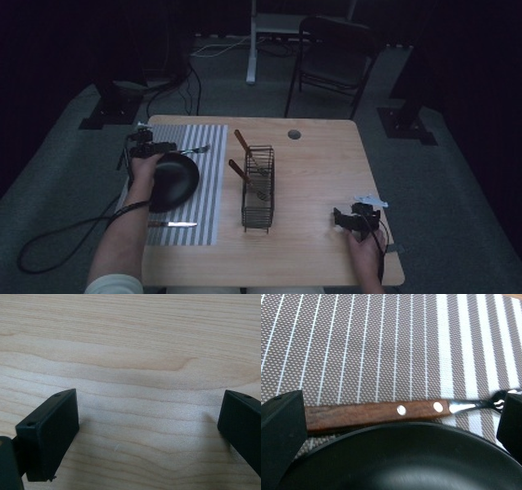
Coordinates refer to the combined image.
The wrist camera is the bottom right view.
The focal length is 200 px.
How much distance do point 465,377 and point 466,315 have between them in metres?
0.067

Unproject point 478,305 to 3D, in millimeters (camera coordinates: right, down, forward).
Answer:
(87, -87, 206)

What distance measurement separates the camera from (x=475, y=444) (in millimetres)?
123

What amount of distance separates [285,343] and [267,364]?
19mm

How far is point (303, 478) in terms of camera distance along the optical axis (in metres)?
0.083

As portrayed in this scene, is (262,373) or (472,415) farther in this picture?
(472,415)

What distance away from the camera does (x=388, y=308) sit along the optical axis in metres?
0.173

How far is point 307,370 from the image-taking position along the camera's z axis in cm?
13.7

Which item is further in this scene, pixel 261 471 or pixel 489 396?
pixel 489 396

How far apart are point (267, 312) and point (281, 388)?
0.060m

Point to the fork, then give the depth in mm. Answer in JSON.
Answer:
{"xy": [380, 415], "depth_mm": 130}

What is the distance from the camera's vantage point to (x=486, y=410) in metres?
0.165

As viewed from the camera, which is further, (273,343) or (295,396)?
(273,343)

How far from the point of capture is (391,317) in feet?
0.562

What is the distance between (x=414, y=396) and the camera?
0.152 metres

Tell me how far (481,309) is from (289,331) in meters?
0.179

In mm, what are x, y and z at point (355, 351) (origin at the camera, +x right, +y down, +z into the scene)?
(-27, -30, 151)

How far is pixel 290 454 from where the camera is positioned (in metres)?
0.076
